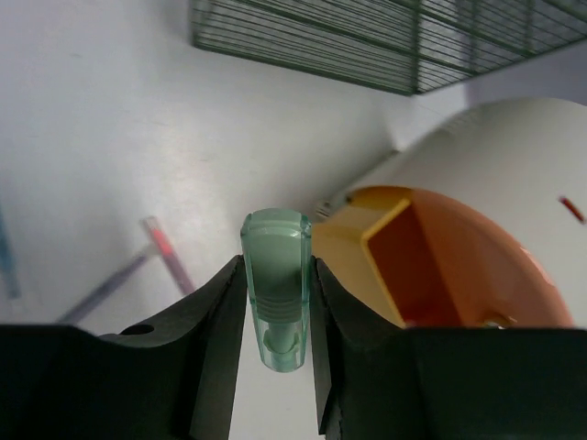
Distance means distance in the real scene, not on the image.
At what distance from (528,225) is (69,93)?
14.47 inches

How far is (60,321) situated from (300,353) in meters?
0.259

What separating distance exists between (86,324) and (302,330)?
0.257 metres

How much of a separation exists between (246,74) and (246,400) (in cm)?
35.5

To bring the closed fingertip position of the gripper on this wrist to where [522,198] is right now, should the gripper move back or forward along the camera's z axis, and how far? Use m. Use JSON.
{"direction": "forward", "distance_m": 0.076}

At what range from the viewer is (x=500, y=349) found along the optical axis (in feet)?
0.108

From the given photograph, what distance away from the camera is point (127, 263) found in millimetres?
335

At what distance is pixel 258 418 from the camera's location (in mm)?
406

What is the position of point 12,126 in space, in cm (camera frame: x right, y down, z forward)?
(-23.0, -8.1, 29.1)

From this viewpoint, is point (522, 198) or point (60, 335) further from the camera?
point (522, 198)

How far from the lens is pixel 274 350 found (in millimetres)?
156

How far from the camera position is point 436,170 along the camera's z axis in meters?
0.251

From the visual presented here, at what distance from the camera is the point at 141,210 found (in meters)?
0.339

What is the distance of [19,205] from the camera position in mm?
296

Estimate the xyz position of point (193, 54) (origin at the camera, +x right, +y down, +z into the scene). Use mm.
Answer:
(-100, -169, 353)

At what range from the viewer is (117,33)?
32.2 cm

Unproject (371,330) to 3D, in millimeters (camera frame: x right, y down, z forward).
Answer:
(16, 22, 76)

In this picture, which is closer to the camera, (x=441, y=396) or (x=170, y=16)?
(x=441, y=396)

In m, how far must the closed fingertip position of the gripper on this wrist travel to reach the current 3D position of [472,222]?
0.143

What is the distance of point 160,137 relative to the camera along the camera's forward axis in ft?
1.127

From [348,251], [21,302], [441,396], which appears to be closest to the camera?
[441,396]

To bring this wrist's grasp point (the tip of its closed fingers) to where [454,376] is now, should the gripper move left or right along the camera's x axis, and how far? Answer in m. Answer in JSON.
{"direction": "right", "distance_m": 0.020}

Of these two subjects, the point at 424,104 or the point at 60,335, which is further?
the point at 424,104

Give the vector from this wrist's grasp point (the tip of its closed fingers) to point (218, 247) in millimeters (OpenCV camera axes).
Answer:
(-72, 6, 225)

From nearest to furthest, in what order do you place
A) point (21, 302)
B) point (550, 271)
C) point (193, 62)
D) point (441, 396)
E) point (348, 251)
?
point (441, 396)
point (550, 271)
point (348, 251)
point (21, 302)
point (193, 62)

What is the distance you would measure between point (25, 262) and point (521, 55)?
49.7 centimetres

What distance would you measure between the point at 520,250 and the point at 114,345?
0.755 feet
